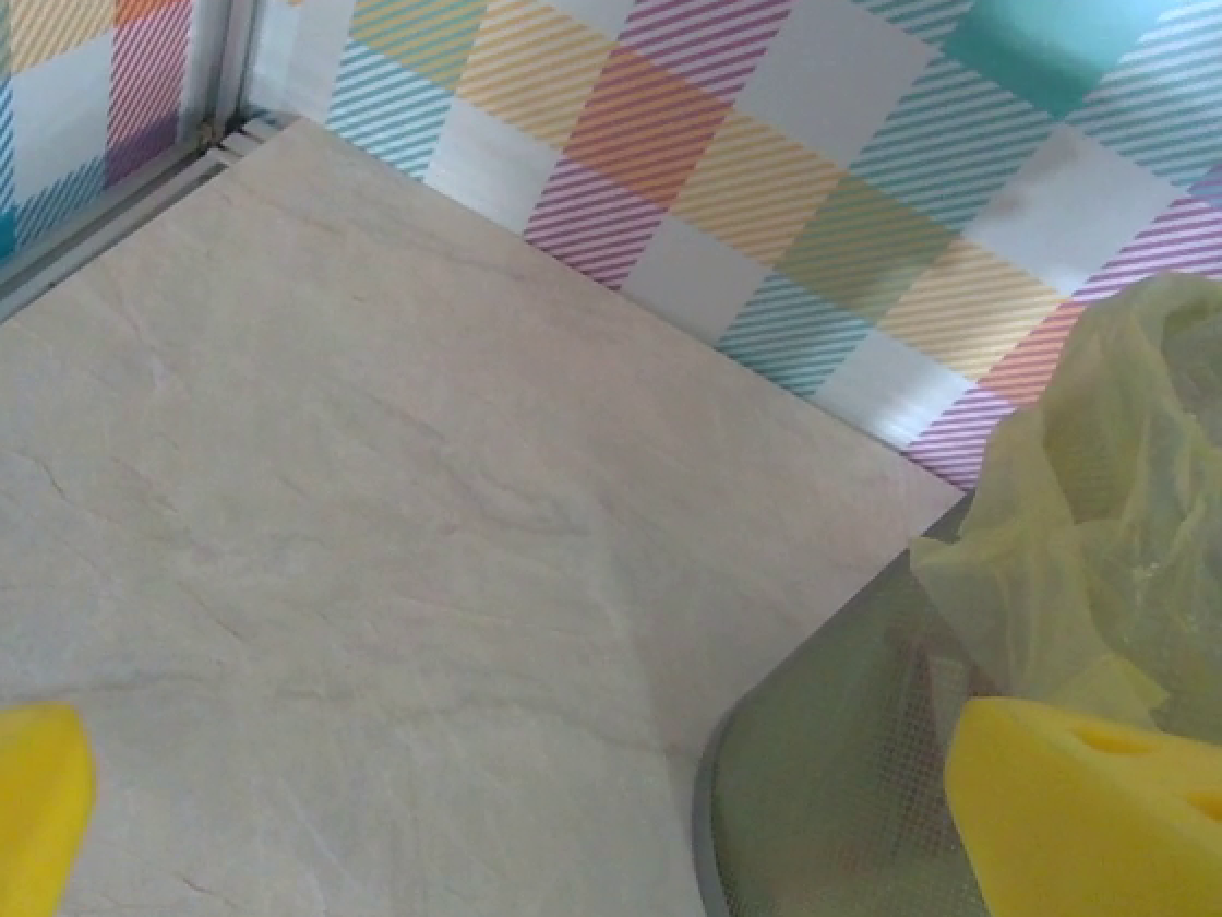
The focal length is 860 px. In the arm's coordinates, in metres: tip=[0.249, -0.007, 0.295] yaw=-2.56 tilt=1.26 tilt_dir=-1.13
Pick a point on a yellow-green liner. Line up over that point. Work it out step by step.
Yellow-green liner: pixel (1113, 466)
Going straight down, the gripper lands: below the image
Gap right in the image ≈ 0.178 m
Gap up in the image ≈ 0.108 m
Image right, in the arm's axes = (cos(yaw), sin(yaw)) = (cos(-2.56), sin(-2.56)) = (-0.836, -0.549)
Image up, in the arm's axes = (-sin(yaw), cos(yaw)) = (0.549, -0.836)
Move = gap right × image right + gap up × image up = 0.178 × (-0.836, -0.549) + 0.108 × (0.549, -0.836) = (-0.090, -0.188) m
Target = tip + move = (0.249, -0.007) + (-0.090, -0.188) = (0.159, -0.195) m
Distance to move = √((-0.090)² + (-0.188)²) = 0.208 m
Lined up already (within 0.02 m)? 0.208 ≥ 0.02, so no
